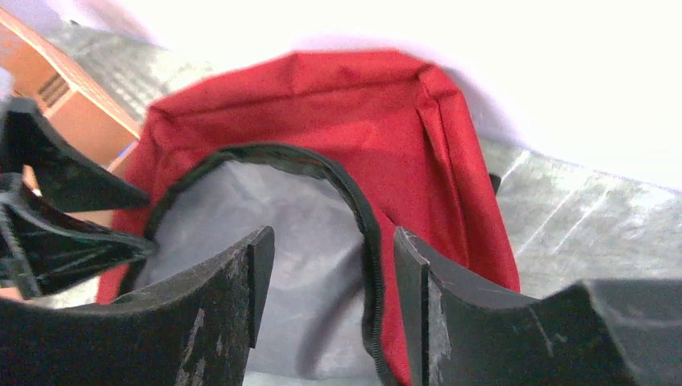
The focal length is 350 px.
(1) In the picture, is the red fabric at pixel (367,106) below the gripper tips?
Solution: No.
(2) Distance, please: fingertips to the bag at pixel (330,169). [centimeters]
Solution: Around 5.3 cm to the bag at pixel (330,169).
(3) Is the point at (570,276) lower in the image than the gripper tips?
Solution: Yes.
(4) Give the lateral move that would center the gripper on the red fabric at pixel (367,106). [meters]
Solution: Close to 0.022 m right.
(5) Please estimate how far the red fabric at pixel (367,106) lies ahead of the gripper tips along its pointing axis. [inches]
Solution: About 5.9 in.
